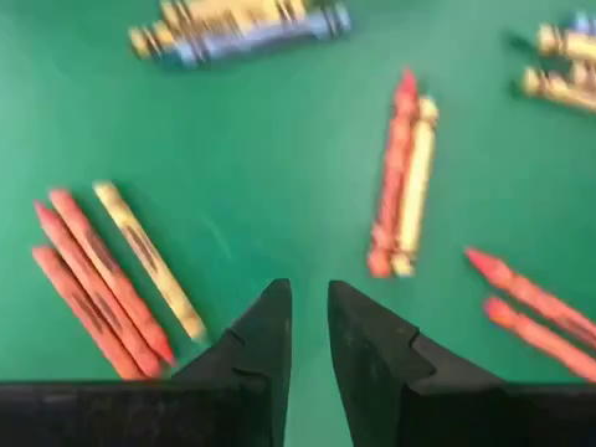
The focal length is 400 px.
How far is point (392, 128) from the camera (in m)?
0.182
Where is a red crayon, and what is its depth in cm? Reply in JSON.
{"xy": [507, 279], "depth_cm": 18.1}
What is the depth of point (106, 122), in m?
0.185
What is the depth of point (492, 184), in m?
0.186
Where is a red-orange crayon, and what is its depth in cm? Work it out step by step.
Pixel: (62, 200)
Endpoints: (55, 190), (174, 364)
Apparent size = sqrt((174 - 55)^2 + (364 - 190)^2) = 211 px
Actual size ≈ 9.5 cm
Distance from the camera = focal length * actual size / apparent size = 400 * 9.5 / 211 = 18.0 cm
